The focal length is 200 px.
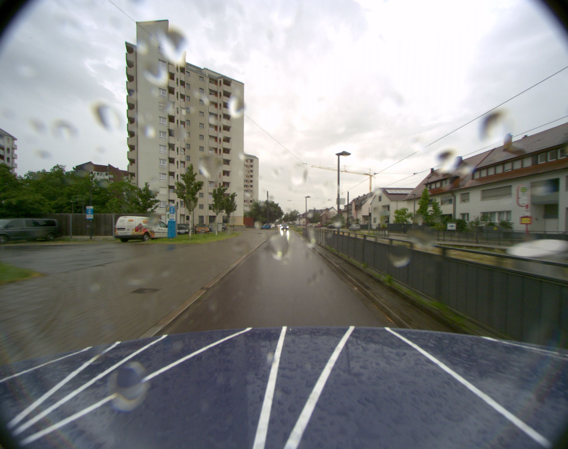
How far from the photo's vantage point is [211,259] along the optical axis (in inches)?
349

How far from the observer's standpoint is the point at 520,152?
23515 millimetres

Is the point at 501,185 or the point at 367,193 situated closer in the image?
the point at 501,185

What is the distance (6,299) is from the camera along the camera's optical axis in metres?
4.03

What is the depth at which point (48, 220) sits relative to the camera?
18923mm

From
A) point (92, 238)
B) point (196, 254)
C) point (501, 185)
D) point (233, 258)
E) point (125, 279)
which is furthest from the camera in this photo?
point (501, 185)

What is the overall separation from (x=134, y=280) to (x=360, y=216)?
65.9 meters

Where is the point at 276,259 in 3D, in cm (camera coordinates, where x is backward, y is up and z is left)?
(-904, -149, 42)

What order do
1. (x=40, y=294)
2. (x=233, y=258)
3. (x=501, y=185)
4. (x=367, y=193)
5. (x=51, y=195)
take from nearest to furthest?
1. (x=40, y=294)
2. (x=233, y=258)
3. (x=501, y=185)
4. (x=51, y=195)
5. (x=367, y=193)

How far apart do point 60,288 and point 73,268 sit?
2486 millimetres

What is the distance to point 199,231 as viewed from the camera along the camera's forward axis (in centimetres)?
2719

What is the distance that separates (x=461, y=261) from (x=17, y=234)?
2857 cm

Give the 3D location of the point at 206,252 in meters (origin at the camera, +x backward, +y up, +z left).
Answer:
(-10.80, -1.41, 4.26)

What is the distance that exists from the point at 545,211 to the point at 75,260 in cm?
3652

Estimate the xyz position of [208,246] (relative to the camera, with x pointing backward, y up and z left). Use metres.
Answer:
(-13.45, -1.32, 5.14)

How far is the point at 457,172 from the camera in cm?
3163

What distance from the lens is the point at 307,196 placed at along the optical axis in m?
23.0

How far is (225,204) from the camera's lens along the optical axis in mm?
21758

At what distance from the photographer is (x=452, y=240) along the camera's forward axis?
52.1 ft

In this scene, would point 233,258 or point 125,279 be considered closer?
point 125,279

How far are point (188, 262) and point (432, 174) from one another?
1826 inches

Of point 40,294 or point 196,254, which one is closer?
point 40,294

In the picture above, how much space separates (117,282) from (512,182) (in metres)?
34.1
